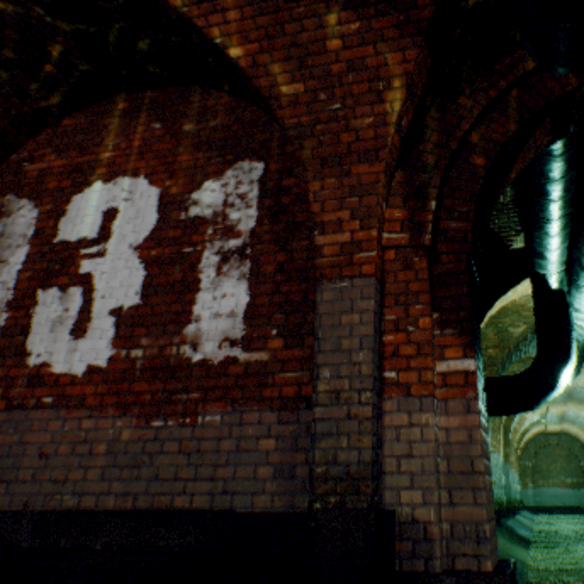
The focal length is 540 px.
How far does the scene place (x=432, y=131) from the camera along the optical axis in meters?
4.31

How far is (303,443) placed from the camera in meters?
4.04

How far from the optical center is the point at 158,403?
4.63m

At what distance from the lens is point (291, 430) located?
13.5 ft

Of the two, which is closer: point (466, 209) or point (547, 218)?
point (466, 209)

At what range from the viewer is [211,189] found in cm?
520

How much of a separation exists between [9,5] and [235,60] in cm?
226

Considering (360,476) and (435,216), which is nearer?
(360,476)

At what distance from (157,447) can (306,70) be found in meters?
3.17

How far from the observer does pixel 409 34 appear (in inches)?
155

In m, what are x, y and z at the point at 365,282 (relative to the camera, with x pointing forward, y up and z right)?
(4.02, 0.08, 0.56)

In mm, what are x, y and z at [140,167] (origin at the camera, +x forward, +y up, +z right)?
(5668, 1279, -1486)

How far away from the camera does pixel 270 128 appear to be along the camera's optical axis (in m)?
5.19

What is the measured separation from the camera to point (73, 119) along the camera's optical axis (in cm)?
633

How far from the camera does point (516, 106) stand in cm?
424

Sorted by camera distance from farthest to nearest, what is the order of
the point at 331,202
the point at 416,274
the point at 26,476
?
1. the point at 26,476
2. the point at 331,202
3. the point at 416,274

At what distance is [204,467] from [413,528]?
1605 mm

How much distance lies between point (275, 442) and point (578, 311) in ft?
23.2

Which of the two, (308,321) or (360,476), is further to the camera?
(308,321)

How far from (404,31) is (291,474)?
3.38 metres

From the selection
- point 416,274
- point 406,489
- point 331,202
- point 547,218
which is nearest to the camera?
point 406,489

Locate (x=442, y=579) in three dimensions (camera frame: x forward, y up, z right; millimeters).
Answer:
(3217, -1630, 880)

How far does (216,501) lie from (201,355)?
3.56ft
